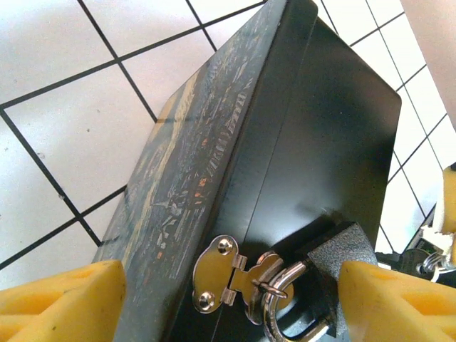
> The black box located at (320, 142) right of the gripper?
yes
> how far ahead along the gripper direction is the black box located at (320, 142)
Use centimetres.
roughly 3.7 cm
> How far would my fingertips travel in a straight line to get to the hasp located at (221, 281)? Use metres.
roughly 0.010 m
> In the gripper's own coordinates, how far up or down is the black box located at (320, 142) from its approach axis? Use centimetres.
up by 3.3 cm
